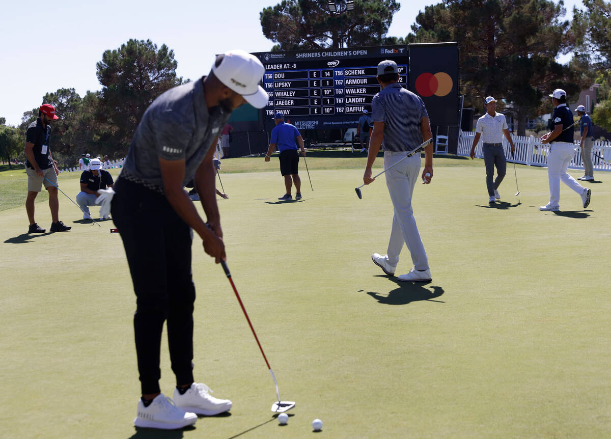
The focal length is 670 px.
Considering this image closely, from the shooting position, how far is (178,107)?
331 cm

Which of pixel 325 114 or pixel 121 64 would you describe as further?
pixel 121 64

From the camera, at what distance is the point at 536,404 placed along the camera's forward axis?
367cm

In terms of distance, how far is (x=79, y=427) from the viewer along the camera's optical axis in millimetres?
3570

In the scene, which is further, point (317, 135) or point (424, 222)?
point (317, 135)

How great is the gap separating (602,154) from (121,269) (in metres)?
23.9

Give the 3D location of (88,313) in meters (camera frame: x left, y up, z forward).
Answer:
(1.95, -0.84, 5.98)

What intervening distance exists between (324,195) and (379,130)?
9628 millimetres

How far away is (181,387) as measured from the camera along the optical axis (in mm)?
3777

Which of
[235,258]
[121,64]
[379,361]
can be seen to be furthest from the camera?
[121,64]

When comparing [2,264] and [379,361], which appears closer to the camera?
[379,361]

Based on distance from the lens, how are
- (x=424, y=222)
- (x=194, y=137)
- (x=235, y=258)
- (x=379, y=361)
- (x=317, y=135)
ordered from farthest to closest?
1. (x=317, y=135)
2. (x=424, y=222)
3. (x=235, y=258)
4. (x=379, y=361)
5. (x=194, y=137)

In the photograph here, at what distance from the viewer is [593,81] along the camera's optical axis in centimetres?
5200

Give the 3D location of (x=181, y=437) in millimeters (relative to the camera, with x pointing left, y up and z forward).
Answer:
(646, -1136, 3465)

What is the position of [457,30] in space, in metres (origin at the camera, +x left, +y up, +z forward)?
(-11.36, 14.05, 49.56)

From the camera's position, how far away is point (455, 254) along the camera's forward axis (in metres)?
8.35

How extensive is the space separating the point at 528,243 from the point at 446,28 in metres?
44.4

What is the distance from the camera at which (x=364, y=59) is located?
3152 centimetres

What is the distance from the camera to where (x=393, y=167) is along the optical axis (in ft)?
22.7

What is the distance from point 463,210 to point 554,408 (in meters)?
9.36

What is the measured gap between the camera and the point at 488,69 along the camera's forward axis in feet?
153

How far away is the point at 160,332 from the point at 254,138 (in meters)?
33.5

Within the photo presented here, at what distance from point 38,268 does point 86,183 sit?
5343 millimetres
